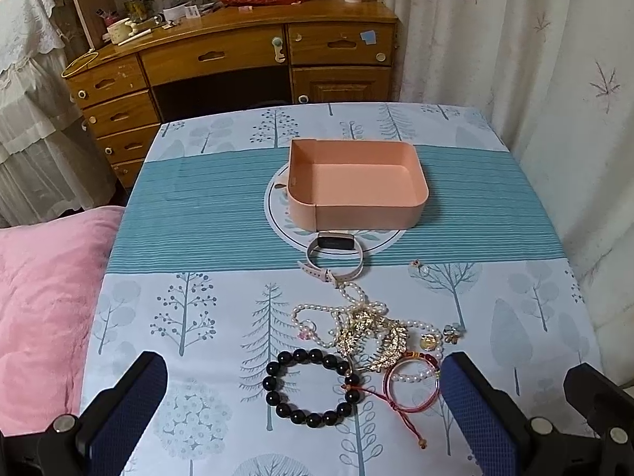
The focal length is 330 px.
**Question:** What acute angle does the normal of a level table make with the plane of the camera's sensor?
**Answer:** 54 degrees

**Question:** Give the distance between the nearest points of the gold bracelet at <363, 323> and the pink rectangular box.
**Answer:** 0.100 meters

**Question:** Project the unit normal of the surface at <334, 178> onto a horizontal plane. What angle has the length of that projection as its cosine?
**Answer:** 90 degrees

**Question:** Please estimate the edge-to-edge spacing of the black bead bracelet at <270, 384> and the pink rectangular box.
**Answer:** 0.150 meters

